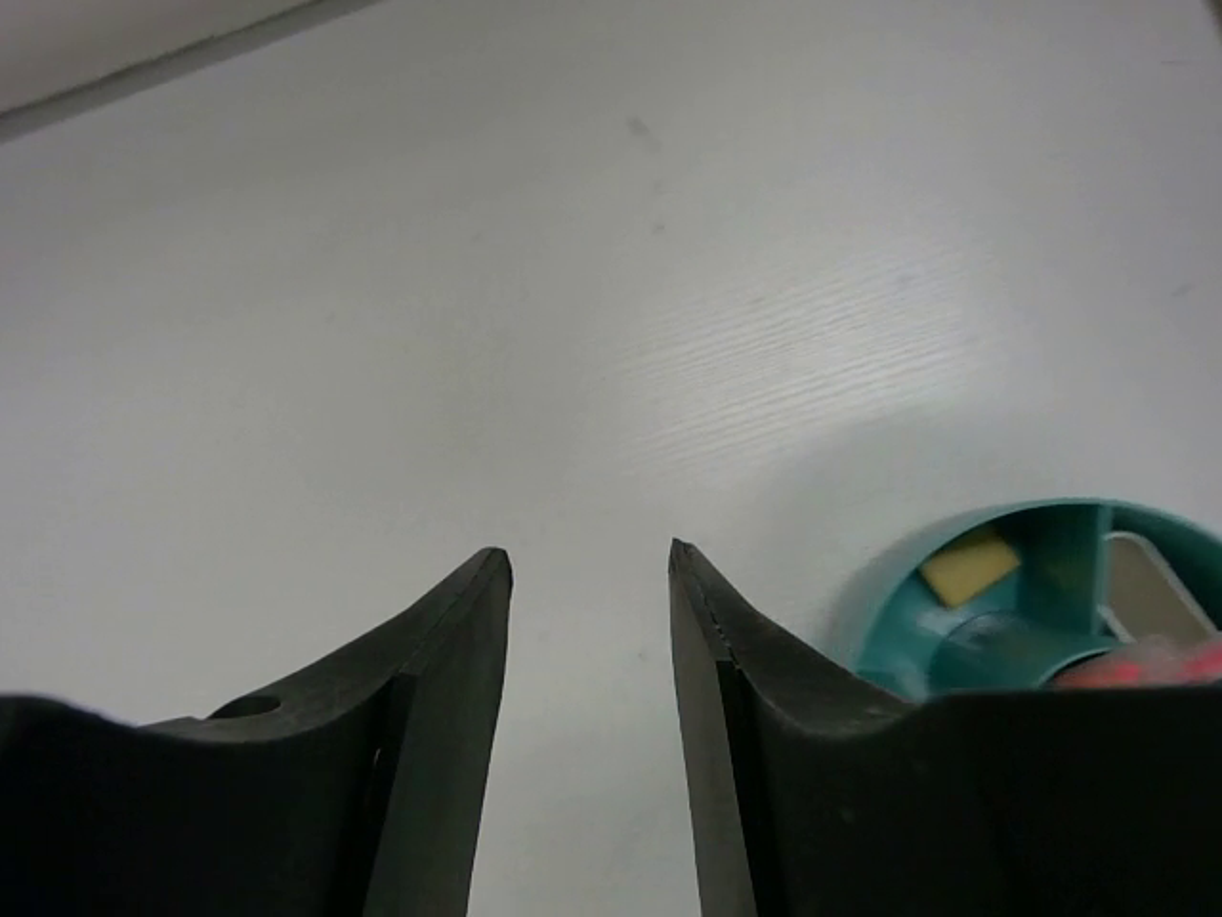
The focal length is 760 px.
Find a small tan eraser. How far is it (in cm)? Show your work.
Pixel: (978, 558)
Endpoints: (934, 590), (1004, 541)
Apparent size = sqrt((1004 - 934)^2 + (590 - 541)^2) = 85 px
Actual size ≈ 3.4 cm
Depth = focal length * actual size / apparent size = 760 * 3.4 / 85 = 30.4 cm
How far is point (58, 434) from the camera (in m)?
0.409
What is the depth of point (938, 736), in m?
0.033
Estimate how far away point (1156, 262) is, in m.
0.330
